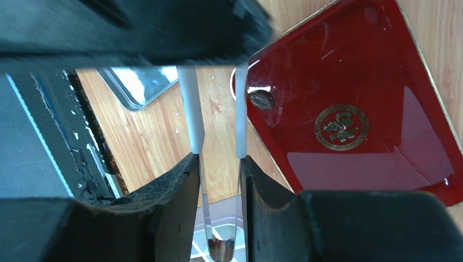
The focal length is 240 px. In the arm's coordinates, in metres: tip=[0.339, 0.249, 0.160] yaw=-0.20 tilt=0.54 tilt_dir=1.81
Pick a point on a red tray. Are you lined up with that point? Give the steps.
Red tray: pixel (356, 131)
Where the gripper would land: (254, 101)
Error right in the image ≈ 0.113 m
Error up in the image ≈ -0.027 m
Image right, in the arm's axes = (cos(yaw), sin(yaw)) = (cos(-0.20), sin(-0.20)) = (0.980, -0.199)
Image up, in the arm's axes = (-sin(yaw), cos(yaw)) = (0.199, 0.980)
Move = error right * image right + error up * image up = 0.113 * (0.980, -0.199) + (-0.027) * (0.199, 0.980) = (0.105, -0.049) m
New position = tip + move = (0.339, 0.249) + (0.105, -0.049) = (0.444, 0.200) m
Length of the move = sqrt(0.105^2 + (-0.049)^2) = 0.116 m
Lined up (within 0.02 m)? 0.116 >= 0.02, so no
